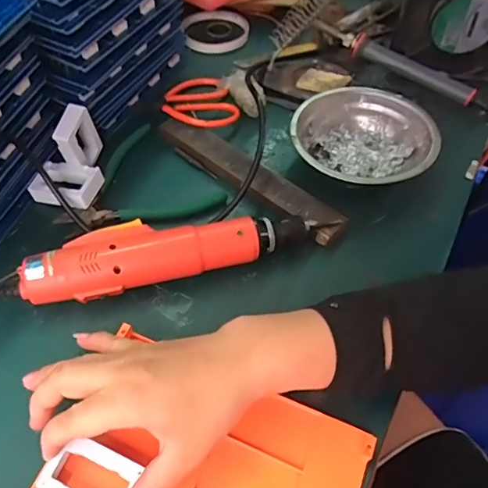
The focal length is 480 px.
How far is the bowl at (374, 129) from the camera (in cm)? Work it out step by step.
Edge pixels: (289, 129), (441, 146)
Actual size across the line of sight ~ 14.2 cm
Size in the image = sqrt((441 - 289)**2 + (146 - 129)**2) = 153 px
Distance from the camera = focal length * actual size / size in the image = 480 * 14.2 / 153 = 44.5 cm
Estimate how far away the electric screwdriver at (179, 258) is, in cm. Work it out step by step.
Edge pixels: (21, 298), (341, 222)
Actual size across the line of sight ~ 26.9 cm
Size in the image = sqrt((341 - 21)**2 + (298 - 222)**2) = 329 px
Distance from the camera = focal length * actual size / size in the image = 480 * 26.9 / 329 = 39.2 cm
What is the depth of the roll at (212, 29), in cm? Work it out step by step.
Edge pixels: (185, 35), (249, 29)
Actual size across the line of sight ~ 8.0 cm
Size in the image = sqrt((249 - 185)**2 + (35 - 29)**2) = 64 px
Distance from the camera = focal length * actual size / size in the image = 480 * 8.0 / 64 = 60.0 cm
